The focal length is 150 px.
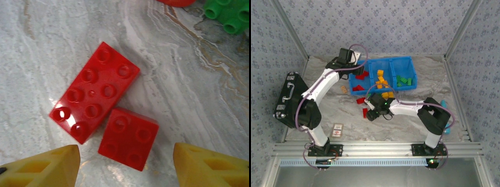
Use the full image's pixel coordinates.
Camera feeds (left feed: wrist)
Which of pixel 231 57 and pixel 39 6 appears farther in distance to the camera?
pixel 39 6

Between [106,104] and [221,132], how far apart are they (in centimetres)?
8.4

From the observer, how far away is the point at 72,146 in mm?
85

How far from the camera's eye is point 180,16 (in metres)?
0.11

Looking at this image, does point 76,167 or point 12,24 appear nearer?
point 76,167

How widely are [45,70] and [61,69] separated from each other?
15 millimetres

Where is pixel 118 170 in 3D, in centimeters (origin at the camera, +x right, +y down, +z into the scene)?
(-0.5, 5.9, 11.6)

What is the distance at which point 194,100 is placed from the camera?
0.11 meters

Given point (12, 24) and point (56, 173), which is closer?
point (56, 173)

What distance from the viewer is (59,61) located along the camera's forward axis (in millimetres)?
124

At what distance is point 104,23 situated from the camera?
0.12 meters

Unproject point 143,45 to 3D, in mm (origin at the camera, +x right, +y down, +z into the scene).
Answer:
(14, -36, 115)

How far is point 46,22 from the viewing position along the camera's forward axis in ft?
0.41

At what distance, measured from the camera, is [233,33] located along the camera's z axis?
10.6 cm

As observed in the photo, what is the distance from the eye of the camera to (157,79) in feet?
0.37

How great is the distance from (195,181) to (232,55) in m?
0.09

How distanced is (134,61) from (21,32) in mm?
100
